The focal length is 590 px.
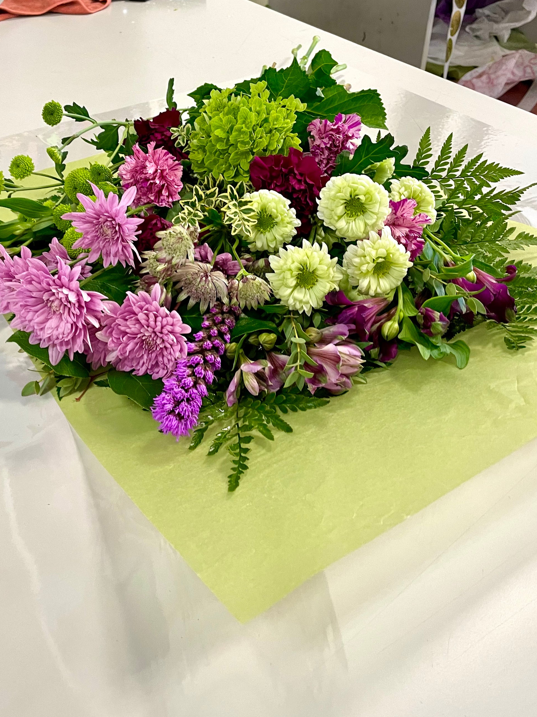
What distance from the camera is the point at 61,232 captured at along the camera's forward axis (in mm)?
670

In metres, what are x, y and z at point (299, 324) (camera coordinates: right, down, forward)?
(0.03, -0.03, 0.56)

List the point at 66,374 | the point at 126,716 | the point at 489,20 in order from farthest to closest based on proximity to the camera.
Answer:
the point at 489,20 > the point at 66,374 > the point at 126,716

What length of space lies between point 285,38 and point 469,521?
4.55 ft

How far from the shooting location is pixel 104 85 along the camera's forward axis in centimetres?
128

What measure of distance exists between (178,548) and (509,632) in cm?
25

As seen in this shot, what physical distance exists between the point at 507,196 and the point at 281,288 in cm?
29

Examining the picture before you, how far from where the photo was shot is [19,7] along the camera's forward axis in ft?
5.39

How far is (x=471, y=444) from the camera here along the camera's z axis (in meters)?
0.53

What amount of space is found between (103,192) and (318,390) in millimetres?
275

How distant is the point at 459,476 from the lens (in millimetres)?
503

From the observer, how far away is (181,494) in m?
0.49

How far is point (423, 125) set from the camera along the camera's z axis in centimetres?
108

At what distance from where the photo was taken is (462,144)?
1017 mm

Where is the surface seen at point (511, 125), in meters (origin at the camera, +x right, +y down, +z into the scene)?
(0.44, -0.42, 1.06)

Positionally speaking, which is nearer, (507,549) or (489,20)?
(507,549)

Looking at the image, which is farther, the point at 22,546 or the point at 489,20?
the point at 489,20

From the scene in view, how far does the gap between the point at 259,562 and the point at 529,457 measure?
0.88 ft

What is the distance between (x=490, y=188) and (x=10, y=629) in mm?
844

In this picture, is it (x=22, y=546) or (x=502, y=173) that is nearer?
(x=22, y=546)

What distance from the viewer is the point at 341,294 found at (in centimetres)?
57

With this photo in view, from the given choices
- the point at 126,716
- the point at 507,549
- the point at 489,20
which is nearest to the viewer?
the point at 126,716

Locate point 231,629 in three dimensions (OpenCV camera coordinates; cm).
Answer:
(-3, 20, 44)
